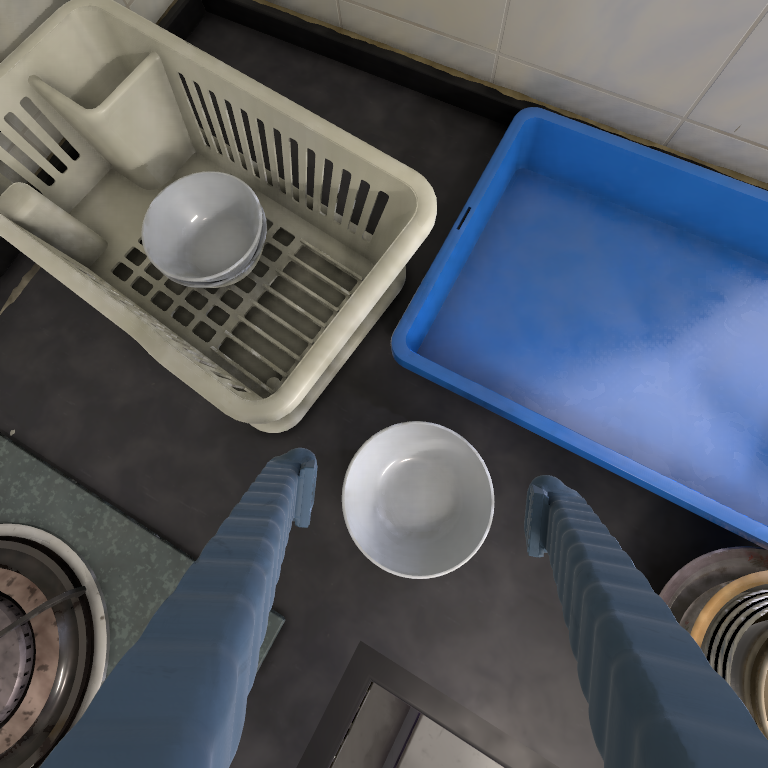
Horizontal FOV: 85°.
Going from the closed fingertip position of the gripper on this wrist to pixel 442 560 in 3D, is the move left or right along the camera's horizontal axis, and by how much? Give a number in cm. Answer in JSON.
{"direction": "right", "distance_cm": 2.2}

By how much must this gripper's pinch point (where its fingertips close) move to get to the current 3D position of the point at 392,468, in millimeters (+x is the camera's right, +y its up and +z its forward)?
(-17, 3, 82)

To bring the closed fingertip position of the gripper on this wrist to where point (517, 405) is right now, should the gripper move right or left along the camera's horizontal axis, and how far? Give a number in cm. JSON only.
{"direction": "right", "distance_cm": 9.3}

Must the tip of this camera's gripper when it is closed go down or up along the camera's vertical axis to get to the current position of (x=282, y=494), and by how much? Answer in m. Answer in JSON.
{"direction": "up", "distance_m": 0.024}

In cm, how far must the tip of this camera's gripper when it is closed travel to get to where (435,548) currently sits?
7.9

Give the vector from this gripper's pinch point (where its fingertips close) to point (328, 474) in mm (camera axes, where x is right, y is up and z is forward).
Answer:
(-81, -14, 137)

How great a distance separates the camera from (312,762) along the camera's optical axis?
0.372 metres

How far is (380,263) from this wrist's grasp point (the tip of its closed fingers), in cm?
18.1

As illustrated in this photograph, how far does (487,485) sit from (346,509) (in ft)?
0.370

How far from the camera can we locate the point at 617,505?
0.405 meters

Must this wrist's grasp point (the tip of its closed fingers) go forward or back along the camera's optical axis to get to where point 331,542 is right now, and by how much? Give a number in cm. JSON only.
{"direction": "forward", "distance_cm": 12.2}

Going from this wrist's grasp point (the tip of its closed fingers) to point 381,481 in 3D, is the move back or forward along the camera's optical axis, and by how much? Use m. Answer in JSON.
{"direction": "forward", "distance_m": 0.080}

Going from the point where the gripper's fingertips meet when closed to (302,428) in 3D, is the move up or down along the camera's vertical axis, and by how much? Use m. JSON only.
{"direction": "up", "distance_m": 0.031}

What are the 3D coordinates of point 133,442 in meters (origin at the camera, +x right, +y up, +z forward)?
(-0.269, -0.063, 0.450)

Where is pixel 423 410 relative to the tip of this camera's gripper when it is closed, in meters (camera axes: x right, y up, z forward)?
(0.017, 0.051, 0.147)

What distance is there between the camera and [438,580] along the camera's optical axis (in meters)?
0.400

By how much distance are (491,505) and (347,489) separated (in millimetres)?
113

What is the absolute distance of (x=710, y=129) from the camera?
0.420 metres

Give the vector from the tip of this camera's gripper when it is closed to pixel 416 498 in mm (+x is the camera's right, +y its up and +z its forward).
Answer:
(4, -22, 76)

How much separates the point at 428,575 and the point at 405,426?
0.374 feet
